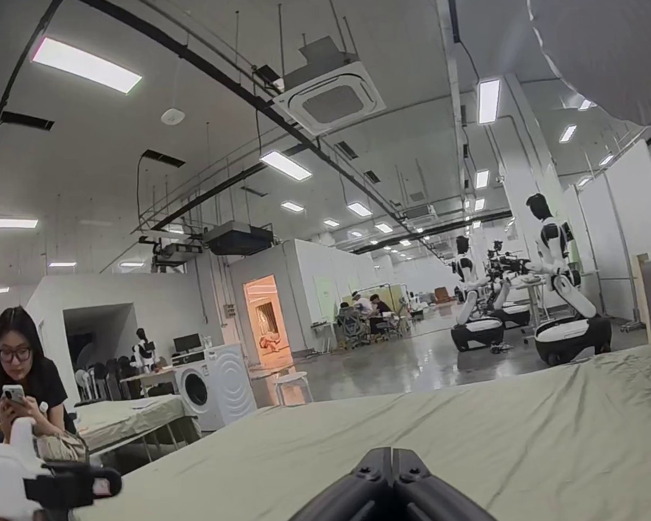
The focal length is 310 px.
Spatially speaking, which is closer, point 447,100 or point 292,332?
point 447,100

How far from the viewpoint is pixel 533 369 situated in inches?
87.42

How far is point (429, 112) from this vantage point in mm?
7015

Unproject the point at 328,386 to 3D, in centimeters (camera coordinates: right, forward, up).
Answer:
(0.1, 406.1, -172.1)

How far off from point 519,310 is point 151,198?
9396mm

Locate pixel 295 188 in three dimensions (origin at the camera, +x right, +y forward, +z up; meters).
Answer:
(-0.985, 9.804, 2.284)

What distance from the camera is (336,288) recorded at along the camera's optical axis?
9344 mm

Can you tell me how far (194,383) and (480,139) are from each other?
25.748 ft

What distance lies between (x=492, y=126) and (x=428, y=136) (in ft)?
7.618

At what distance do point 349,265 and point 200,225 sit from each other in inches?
179.21

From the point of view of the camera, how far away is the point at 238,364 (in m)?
3.213

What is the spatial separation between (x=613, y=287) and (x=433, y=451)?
389.7 cm

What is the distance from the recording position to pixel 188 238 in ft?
25.861

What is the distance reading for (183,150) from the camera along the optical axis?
266.02 inches

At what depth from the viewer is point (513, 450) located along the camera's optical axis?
503 mm

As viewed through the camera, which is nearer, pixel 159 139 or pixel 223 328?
pixel 159 139

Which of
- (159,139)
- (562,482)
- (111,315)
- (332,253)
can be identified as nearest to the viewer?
(562,482)

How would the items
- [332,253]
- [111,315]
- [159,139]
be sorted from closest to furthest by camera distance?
[159,139]
[111,315]
[332,253]

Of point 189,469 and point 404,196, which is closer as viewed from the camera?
point 189,469

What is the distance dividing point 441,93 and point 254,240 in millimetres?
5801

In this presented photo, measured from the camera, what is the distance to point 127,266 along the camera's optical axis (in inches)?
310.55

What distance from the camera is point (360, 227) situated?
31.279 feet

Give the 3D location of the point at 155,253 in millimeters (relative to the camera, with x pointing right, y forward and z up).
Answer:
(-4541, 7715, 359)
